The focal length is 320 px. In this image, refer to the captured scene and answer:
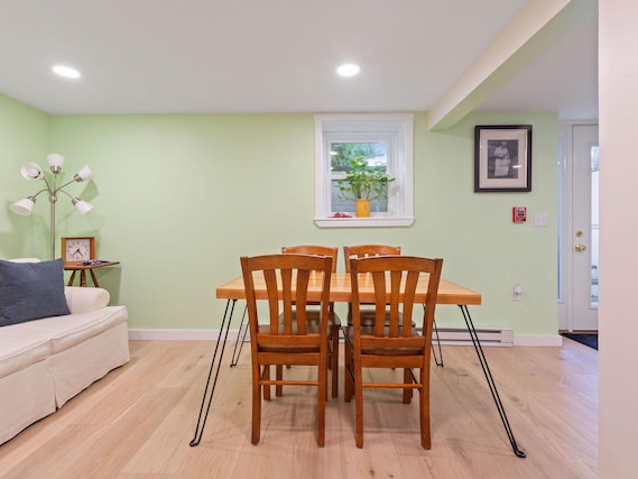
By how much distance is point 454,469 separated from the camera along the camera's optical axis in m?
1.41

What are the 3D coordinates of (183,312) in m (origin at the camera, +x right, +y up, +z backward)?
(-1.33, -0.71, -3.11)

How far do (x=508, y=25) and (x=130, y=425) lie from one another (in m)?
2.99

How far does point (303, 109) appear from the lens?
2.97 m

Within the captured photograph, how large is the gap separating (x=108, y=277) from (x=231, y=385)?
1.85 metres

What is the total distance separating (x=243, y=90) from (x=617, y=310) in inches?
103

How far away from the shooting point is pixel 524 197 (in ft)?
9.95

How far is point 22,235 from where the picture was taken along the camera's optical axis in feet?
9.36

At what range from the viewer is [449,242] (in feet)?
10.1

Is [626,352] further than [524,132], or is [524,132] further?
[524,132]

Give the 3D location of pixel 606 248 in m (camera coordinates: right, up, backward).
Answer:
(1.07, -0.03, -1.21)

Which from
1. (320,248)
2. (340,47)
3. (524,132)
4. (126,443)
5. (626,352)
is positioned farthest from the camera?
(524,132)

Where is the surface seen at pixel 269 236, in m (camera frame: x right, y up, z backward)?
(-0.48, 0.03, -3.10)

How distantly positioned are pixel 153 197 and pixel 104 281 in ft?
3.12

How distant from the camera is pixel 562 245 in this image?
3351 mm

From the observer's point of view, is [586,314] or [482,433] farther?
[586,314]

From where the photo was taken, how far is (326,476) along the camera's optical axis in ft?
4.44

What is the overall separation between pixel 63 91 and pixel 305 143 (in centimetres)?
202

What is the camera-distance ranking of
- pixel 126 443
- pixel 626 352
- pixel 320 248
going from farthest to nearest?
pixel 320 248 > pixel 126 443 > pixel 626 352

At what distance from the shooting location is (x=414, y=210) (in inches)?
121

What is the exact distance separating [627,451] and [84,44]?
10.6 feet

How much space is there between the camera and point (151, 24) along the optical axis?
173 centimetres
